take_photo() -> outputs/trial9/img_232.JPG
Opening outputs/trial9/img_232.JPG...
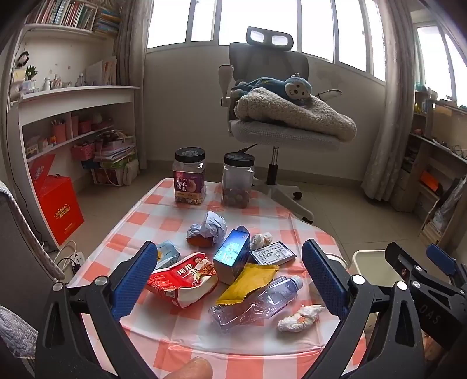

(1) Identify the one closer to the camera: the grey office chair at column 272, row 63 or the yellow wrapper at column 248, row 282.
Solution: the yellow wrapper
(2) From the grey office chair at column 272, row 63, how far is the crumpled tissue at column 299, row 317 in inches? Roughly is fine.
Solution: 49 inches
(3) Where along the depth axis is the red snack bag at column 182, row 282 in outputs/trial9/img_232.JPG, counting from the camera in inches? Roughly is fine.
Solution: 11 inches
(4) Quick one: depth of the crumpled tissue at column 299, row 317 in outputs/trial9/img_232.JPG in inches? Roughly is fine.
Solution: 9 inches
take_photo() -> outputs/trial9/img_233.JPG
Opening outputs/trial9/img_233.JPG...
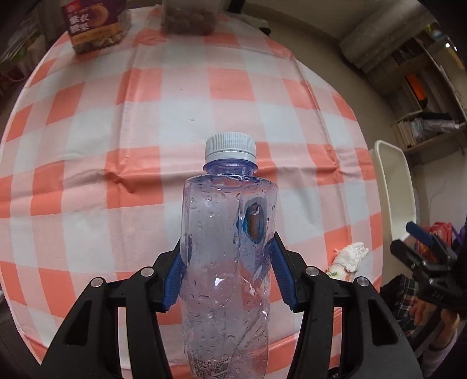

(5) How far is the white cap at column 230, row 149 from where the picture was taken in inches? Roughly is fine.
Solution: 4 inches
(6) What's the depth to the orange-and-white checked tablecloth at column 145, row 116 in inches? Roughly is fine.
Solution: 6 inches
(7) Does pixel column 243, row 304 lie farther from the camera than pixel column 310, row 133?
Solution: no
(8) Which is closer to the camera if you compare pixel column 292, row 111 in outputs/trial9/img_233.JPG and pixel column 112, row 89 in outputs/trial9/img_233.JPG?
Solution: pixel column 112, row 89 in outputs/trial9/img_233.JPG
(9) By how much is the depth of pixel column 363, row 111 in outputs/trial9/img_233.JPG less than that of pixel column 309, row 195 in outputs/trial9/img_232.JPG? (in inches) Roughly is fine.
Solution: 19 inches
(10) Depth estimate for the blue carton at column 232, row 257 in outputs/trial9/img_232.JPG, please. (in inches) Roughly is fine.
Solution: 13 inches
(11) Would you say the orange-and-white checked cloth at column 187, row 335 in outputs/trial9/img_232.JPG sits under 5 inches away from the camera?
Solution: no
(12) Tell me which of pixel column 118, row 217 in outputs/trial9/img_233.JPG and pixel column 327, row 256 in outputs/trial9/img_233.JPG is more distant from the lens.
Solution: pixel column 327, row 256 in outputs/trial9/img_233.JPG
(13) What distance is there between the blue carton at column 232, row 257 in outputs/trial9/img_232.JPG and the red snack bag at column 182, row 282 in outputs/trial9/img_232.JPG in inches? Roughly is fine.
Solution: 4 inches
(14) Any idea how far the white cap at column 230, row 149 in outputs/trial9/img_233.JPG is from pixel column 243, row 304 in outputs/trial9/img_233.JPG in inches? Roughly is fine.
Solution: 4 inches
